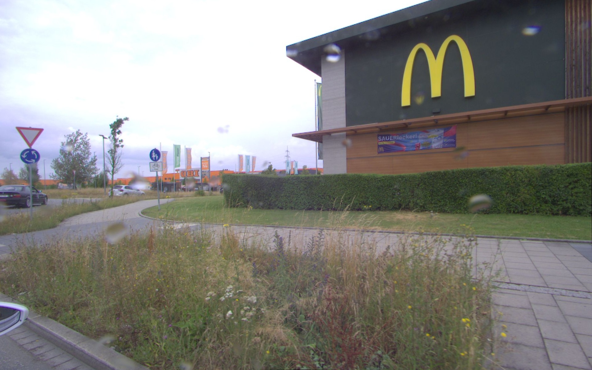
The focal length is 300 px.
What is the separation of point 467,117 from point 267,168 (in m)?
40.8

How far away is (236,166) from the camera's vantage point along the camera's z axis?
219 feet

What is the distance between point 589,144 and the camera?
40.6 feet

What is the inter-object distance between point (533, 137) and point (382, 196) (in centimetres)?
810

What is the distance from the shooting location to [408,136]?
16170 millimetres

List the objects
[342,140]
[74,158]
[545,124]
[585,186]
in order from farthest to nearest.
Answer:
1. [74,158]
2. [342,140]
3. [545,124]
4. [585,186]

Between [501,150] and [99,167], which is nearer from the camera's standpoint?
[501,150]

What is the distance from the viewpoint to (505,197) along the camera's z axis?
353 inches

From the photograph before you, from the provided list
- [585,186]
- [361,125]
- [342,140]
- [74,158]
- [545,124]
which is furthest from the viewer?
[74,158]

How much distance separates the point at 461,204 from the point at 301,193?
5.99 meters

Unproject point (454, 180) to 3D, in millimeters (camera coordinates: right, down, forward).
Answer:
(5024, -305, 9651)

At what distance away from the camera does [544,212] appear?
8543 mm

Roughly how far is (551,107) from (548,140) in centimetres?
137

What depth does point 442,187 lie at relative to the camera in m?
9.87

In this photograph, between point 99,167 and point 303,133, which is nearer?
point 303,133

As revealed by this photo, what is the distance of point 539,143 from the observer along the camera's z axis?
523 inches

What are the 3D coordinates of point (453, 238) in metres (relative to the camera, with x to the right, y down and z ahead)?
(3.28, 0.96, 6.32)

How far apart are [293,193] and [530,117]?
10.9m

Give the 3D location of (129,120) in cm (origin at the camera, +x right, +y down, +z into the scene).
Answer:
(-1241, -503, 2245)

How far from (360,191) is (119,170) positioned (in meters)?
19.0

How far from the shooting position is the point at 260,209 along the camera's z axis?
46.1 ft

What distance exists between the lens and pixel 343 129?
17.1 meters
